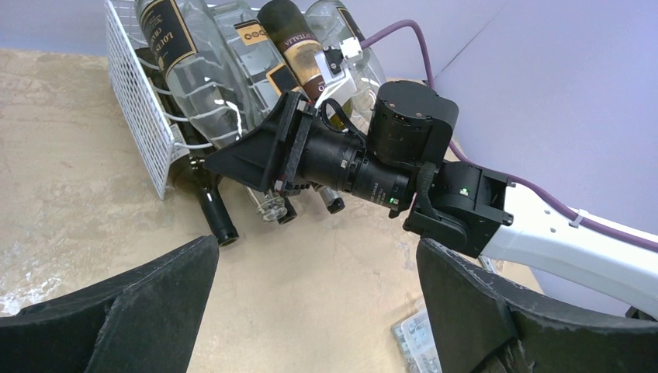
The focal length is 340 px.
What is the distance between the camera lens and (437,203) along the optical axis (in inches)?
11.99

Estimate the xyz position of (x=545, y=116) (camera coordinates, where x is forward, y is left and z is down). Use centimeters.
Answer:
(76.1, -48.8, -16.4)

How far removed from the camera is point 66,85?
46.0cm

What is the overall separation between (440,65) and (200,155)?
2.472ft

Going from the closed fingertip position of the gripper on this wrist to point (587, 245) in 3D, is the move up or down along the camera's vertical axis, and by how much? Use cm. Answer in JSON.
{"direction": "down", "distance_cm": 2.4}

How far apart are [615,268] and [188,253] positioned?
13.13 inches

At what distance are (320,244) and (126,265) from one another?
26.8 cm

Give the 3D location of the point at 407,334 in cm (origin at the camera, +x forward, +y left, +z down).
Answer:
(51.2, -11.4, 22.5)

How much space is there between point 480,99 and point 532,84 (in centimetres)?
13.1

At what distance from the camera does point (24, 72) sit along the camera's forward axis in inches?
17.40

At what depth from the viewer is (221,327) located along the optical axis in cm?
41.4

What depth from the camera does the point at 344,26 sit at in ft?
1.712

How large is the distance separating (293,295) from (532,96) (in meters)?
0.707

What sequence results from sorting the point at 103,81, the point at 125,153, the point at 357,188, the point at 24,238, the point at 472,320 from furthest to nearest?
the point at 103,81, the point at 125,153, the point at 24,238, the point at 357,188, the point at 472,320

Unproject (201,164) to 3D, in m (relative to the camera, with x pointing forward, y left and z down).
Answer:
(0.427, 0.168, -0.030)

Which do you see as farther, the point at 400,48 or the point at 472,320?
the point at 400,48

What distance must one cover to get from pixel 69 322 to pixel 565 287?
0.937 meters

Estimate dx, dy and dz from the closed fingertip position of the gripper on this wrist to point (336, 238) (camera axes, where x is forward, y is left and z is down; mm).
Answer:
(410, -13, 60)

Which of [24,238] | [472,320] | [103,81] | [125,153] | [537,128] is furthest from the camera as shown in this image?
[537,128]

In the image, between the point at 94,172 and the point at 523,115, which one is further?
the point at 523,115

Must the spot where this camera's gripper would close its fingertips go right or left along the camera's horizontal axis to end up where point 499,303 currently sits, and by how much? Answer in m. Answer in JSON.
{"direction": "right", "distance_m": 0.047}

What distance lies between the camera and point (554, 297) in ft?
2.576

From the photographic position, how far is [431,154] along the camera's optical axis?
28.5 cm

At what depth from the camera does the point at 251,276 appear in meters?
0.462

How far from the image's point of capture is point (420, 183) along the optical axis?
29.3 cm

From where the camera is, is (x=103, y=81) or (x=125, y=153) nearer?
(x=125, y=153)

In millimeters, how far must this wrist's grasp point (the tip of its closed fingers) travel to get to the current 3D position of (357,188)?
182
